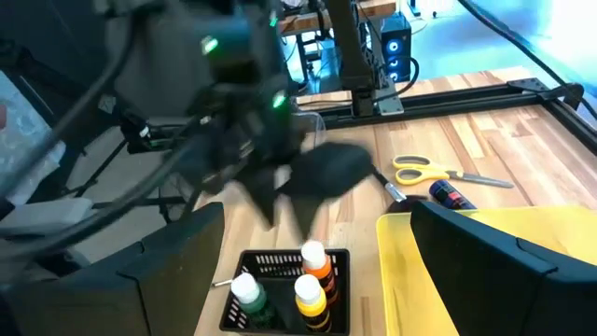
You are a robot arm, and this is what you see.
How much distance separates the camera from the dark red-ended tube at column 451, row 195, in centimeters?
46.4 cm
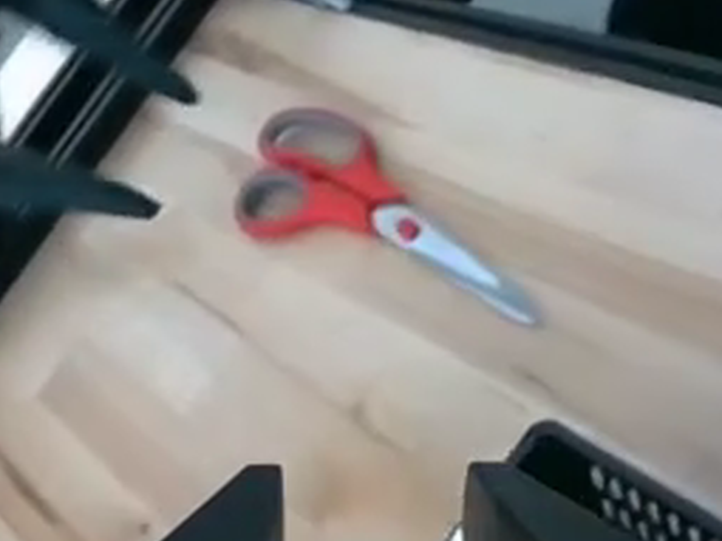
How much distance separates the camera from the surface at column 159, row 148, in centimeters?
54.8 cm
